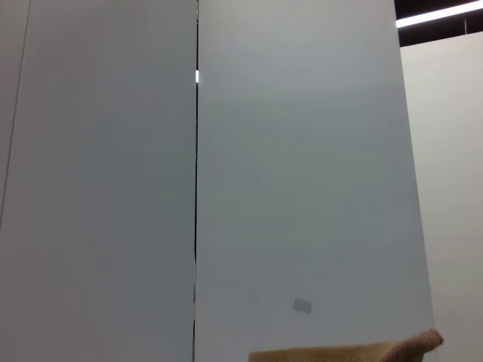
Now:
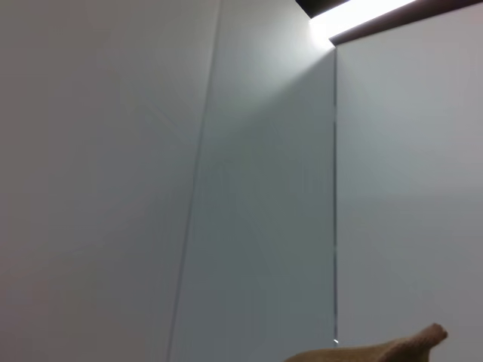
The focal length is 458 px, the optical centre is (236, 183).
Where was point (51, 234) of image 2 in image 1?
out of view
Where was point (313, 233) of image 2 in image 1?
[182, 141]
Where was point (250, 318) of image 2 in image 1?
[113, 231]
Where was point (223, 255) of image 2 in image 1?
[78, 164]
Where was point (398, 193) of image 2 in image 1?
[267, 99]
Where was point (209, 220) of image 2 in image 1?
[57, 124]
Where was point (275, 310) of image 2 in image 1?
[141, 221]
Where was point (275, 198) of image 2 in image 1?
[138, 102]
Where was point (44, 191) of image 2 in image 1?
out of view
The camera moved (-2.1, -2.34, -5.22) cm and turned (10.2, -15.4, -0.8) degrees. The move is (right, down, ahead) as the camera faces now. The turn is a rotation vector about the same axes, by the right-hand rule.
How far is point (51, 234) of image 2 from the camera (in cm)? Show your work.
Match in image 1: out of view, so can't triangulate
Depth by eye ≈ 49.6 cm
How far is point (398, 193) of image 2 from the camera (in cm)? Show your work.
Match in image 1: (267, 99)
Lens distortion: small
Without the rotation = (267, 99) rotated by (-10.2, 15.4, 0.8) degrees = (395, 181)
Parallax in y = 181 - 193 = -12 px
Pixels from centre = 181 - 183 = -2 px
Depth = (focal length * move down - pixels from centre * move ahead) / parallax = (458 * (-2.34) - (-2) * (-5.22)) / (-12) = (-1071.72 - 10.44) / (-12) = -1082.16 / (-12) = 90.2 cm
